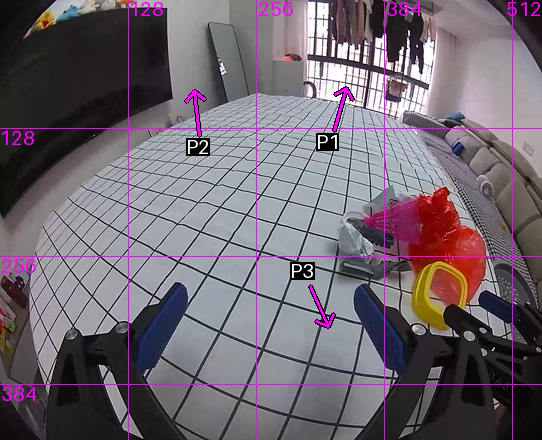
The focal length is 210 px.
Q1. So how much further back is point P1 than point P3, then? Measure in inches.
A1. 112.5 inches

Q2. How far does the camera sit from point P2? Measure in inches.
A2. 58.8 inches

